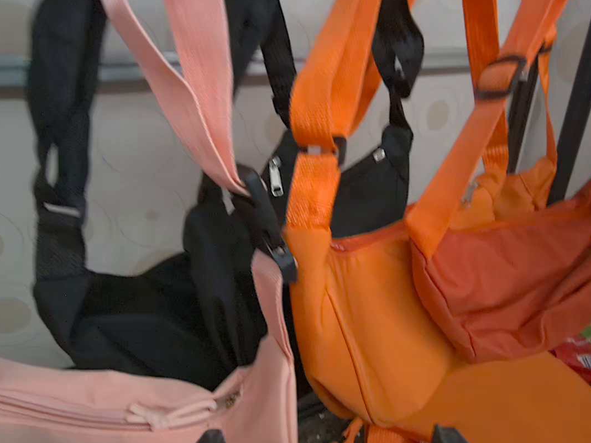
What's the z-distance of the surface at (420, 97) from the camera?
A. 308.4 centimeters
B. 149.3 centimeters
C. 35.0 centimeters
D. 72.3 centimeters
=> D.
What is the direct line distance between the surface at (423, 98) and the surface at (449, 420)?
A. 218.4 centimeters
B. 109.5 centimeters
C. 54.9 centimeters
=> C.
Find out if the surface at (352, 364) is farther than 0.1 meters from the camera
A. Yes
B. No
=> A.
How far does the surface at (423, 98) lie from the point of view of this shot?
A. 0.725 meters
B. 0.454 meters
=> A.
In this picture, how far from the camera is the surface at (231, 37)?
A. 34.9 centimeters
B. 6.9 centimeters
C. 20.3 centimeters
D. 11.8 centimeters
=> C.
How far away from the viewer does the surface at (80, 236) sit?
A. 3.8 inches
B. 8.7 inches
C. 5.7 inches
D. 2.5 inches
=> B.
